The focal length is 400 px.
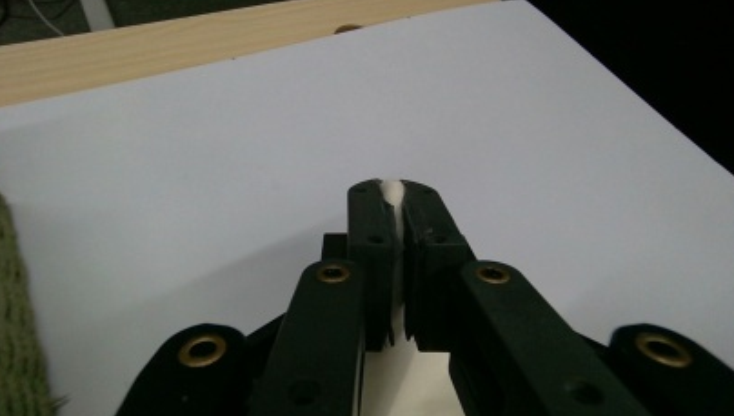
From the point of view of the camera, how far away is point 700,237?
1.151 feet

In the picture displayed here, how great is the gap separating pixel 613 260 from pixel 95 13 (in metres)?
1.519

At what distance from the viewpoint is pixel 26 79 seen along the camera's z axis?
1.069ft

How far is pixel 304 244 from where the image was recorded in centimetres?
27.4

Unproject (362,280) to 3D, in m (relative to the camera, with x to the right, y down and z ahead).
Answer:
(-0.001, 0.013, 0.073)

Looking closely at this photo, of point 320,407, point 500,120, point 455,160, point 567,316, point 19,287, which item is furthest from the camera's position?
point 500,120

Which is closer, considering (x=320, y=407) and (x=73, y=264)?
(x=320, y=407)

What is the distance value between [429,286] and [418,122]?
29.1 centimetres

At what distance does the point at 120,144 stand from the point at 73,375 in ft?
0.528

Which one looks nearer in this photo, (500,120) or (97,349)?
(97,349)

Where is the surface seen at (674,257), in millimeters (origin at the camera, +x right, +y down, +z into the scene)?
(258, 41, 332)

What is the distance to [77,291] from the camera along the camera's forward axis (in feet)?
0.754

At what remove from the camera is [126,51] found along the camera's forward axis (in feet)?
1.195

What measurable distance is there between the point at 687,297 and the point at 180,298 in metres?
0.375

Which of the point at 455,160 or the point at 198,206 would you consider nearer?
the point at 198,206

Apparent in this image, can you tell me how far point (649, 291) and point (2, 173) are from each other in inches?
18.70

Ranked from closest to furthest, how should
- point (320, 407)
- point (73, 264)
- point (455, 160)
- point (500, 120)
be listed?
point (320, 407), point (73, 264), point (455, 160), point (500, 120)

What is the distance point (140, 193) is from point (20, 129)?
10.3 cm

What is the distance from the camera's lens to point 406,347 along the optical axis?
0.330 ft

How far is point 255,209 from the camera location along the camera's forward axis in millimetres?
281

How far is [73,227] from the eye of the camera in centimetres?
24.9

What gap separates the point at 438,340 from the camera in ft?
0.286

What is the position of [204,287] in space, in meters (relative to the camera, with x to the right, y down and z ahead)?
(-0.102, 0.050, 0.245)
